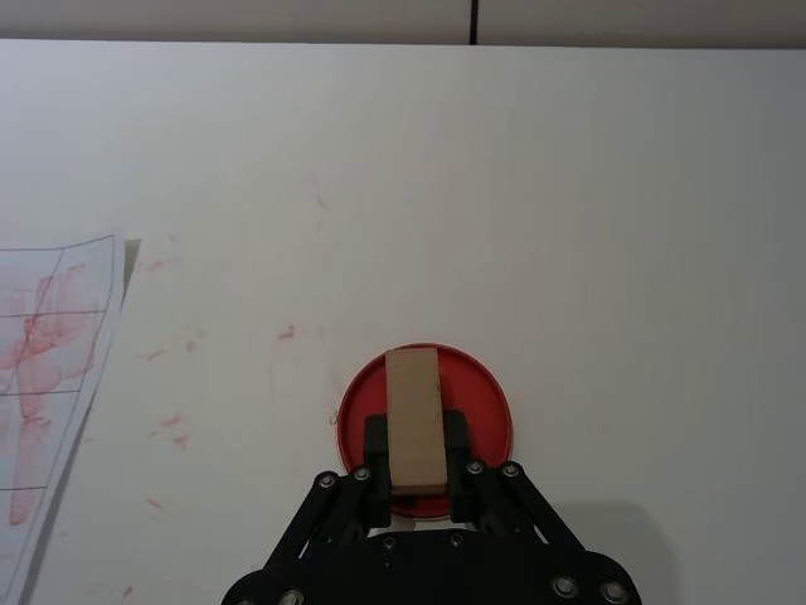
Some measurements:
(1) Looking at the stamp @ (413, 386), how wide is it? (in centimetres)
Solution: approx. 1.8 centimetres
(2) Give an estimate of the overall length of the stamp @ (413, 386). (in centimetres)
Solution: approx. 4.9 centimetres
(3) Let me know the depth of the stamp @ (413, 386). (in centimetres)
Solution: approx. 16.9 centimetres
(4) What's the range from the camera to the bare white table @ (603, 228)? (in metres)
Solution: approx. 0.241 metres
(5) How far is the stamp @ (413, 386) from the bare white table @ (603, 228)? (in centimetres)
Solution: approx. 13.5 centimetres
